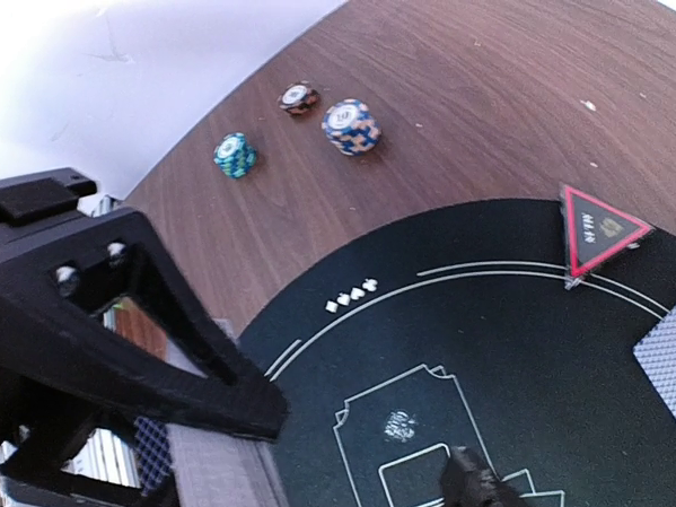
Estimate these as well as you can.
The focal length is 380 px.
lateral correction for the red triangle marker = Right.
